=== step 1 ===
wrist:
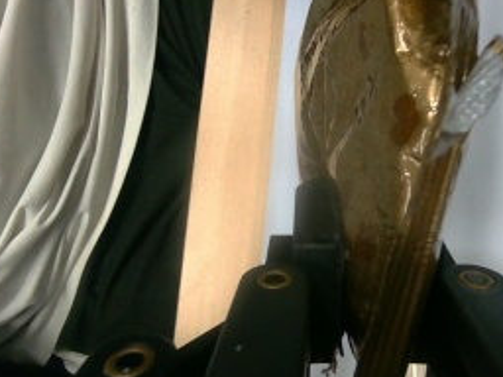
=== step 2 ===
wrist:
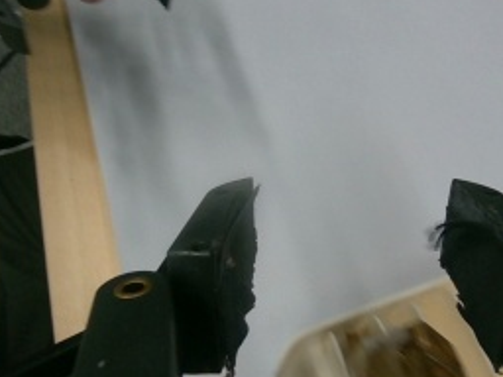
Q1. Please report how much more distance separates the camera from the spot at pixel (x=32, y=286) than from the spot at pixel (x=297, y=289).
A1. about 62 mm

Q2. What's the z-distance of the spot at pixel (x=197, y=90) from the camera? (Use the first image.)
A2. about 352 mm

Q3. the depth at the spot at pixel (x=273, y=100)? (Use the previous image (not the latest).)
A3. about 316 mm

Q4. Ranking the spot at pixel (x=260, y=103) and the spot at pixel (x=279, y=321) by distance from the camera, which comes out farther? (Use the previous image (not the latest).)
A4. the spot at pixel (x=260, y=103)

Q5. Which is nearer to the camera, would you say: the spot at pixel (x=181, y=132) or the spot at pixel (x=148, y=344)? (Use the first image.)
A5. the spot at pixel (x=148, y=344)

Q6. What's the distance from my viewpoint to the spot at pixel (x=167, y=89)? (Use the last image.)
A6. about 401 mm

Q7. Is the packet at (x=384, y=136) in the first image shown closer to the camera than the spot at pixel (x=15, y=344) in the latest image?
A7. yes

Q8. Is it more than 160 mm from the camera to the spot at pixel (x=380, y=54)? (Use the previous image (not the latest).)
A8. no

